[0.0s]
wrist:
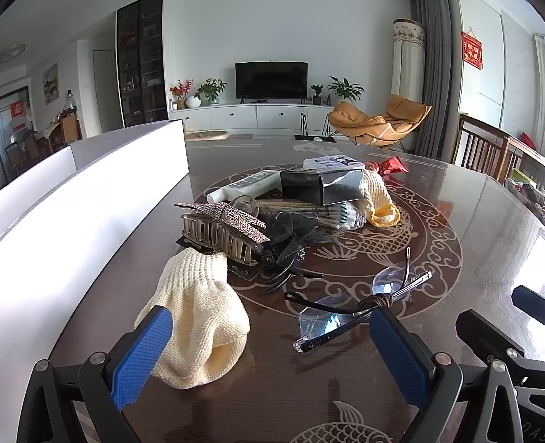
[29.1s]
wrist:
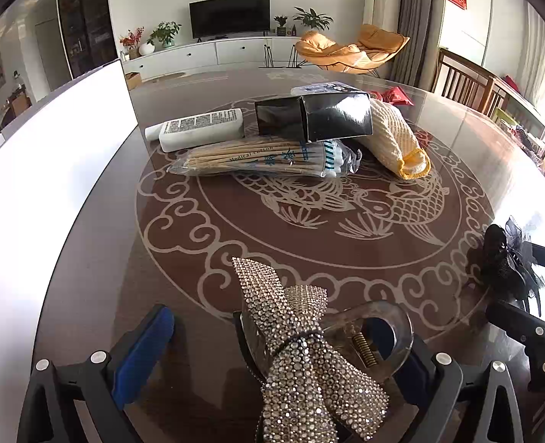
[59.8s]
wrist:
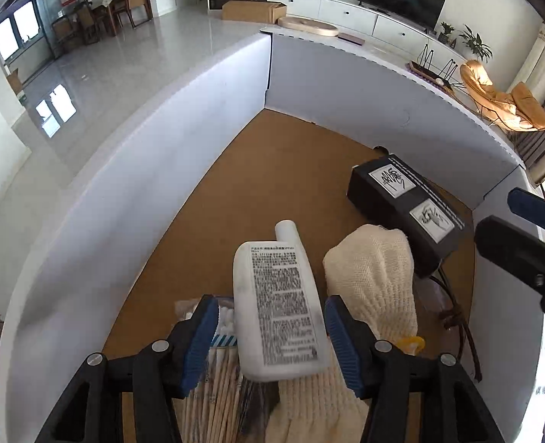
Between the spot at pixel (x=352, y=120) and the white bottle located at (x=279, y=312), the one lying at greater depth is the spot at pixel (x=352, y=120).
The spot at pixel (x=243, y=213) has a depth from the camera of 189 mm.
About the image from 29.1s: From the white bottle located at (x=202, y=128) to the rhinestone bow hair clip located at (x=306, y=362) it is 213 mm.
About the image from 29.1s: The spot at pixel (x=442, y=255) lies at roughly 133 mm from the camera.
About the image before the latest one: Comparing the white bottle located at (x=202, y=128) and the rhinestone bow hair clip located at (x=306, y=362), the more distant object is the white bottle.
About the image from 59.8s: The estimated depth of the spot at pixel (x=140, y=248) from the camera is 159 mm.
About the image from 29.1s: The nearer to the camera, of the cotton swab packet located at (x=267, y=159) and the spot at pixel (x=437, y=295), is the spot at pixel (x=437, y=295).
